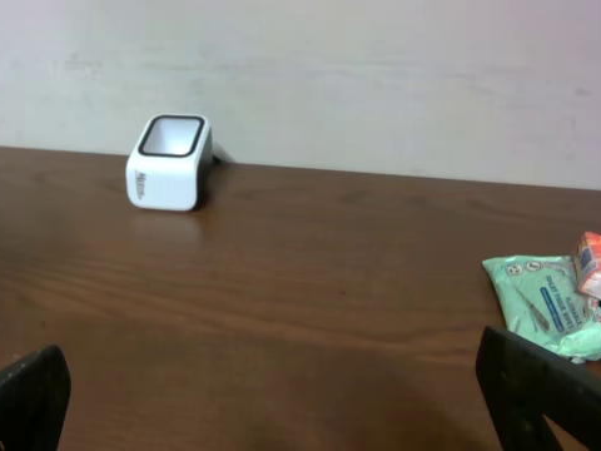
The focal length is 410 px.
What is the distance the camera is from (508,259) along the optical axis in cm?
39.6

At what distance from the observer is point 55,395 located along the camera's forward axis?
84 millimetres

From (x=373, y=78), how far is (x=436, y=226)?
0.212m

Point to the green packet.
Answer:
[544, 305]

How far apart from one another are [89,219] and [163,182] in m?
0.102

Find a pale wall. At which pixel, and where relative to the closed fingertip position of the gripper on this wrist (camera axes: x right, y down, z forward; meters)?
(367,75), offset (0.097, -0.233, 0.453)

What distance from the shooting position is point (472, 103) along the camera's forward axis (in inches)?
21.87

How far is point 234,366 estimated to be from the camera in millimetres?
300

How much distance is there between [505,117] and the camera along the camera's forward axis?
56.2 centimetres

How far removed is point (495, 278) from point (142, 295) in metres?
0.320

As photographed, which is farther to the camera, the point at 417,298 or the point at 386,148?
the point at 386,148

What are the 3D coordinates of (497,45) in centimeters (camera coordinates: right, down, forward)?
(24.0, -22.1, 51.9)

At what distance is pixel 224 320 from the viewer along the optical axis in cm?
34.0

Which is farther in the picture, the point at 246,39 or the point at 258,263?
the point at 246,39

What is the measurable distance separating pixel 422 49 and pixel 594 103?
227mm

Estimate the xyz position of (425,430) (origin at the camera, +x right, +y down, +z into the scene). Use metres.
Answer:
(0.079, 0.132, 0.269)

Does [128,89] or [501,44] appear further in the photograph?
[128,89]

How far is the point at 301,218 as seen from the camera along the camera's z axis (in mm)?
495

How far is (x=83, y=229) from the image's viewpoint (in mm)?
445
